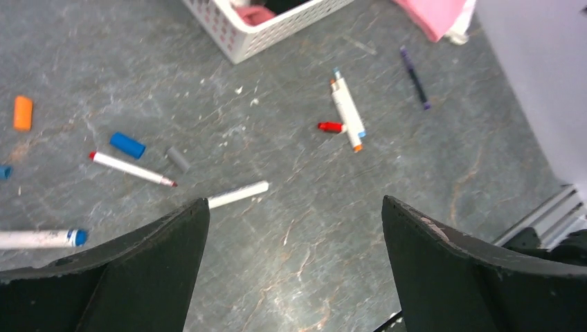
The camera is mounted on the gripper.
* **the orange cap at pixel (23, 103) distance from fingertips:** 0.303 m
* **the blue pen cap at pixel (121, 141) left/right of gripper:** left
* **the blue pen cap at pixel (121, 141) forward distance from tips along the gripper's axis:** 0.134 m
